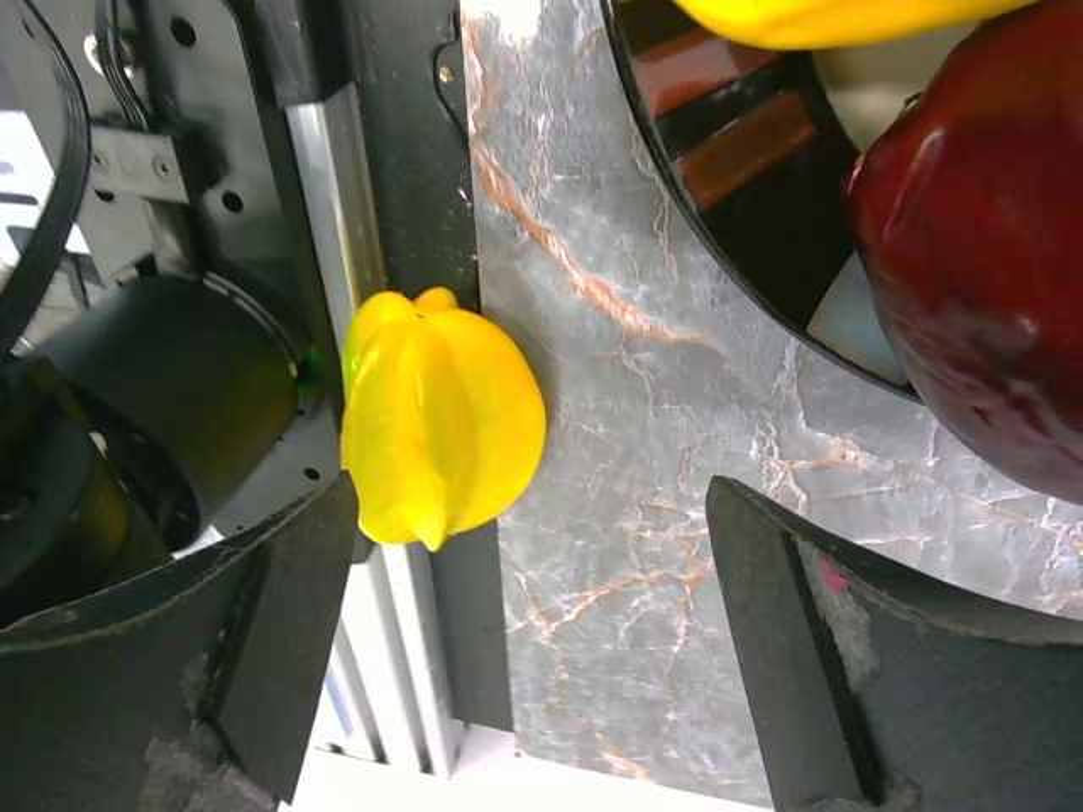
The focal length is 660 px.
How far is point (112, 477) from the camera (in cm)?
11.9
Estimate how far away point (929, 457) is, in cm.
19.0
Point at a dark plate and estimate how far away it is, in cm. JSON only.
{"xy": [745, 203], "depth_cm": 13.4}
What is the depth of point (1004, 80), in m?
0.09
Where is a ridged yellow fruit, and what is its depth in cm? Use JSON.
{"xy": [442, 415], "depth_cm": 17.6}
